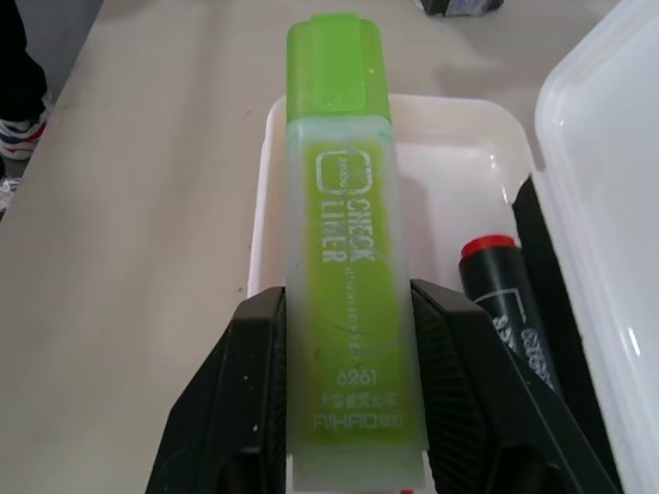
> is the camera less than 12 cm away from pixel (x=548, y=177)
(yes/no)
No.
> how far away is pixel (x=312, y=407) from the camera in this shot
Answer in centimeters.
Roughly 8.2 cm.
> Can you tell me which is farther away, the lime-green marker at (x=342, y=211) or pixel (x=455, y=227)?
Pixel (x=455, y=227).
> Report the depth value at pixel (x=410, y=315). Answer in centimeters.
Roughly 9.0 cm.
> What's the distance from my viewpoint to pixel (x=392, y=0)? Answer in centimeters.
Roughly 23.7 cm.
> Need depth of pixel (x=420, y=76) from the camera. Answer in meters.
Roughly 0.208 m.
